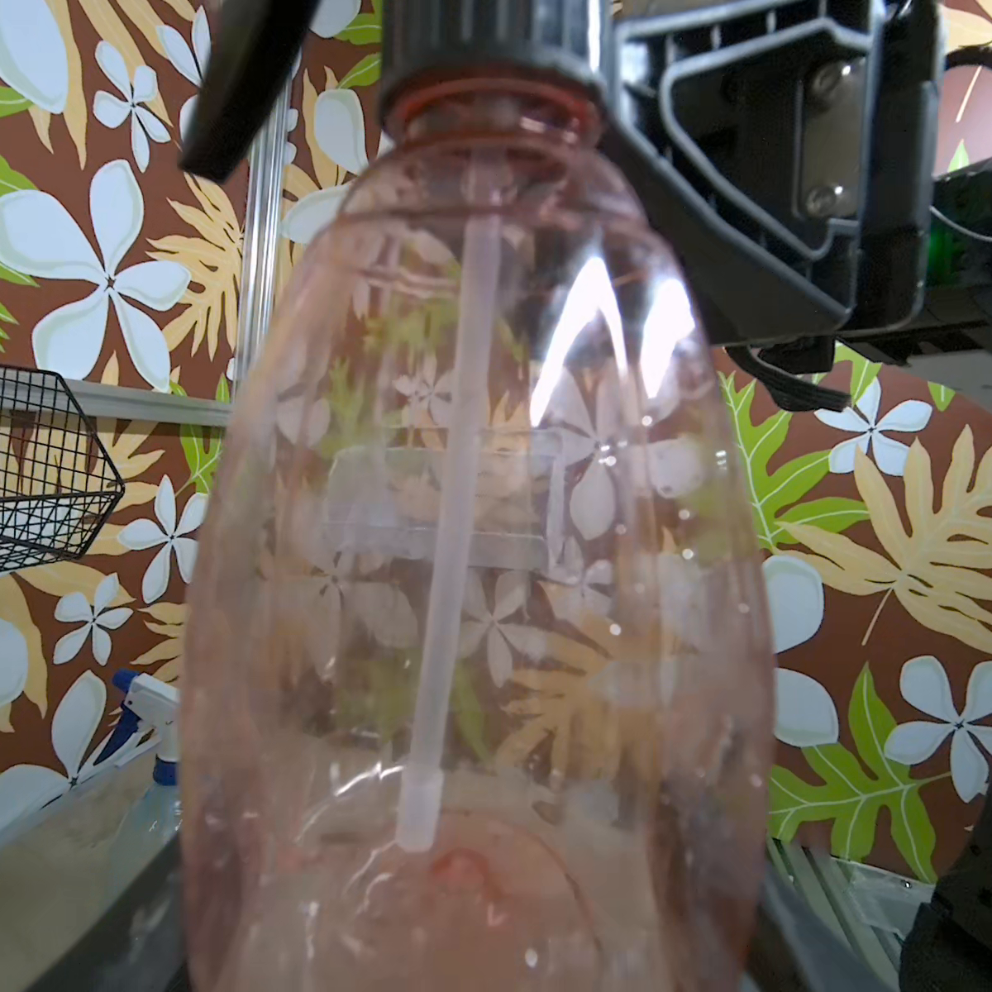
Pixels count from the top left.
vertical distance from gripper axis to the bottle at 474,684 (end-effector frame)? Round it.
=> 4 centimetres up.
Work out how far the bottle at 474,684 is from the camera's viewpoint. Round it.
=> 7 centimetres.
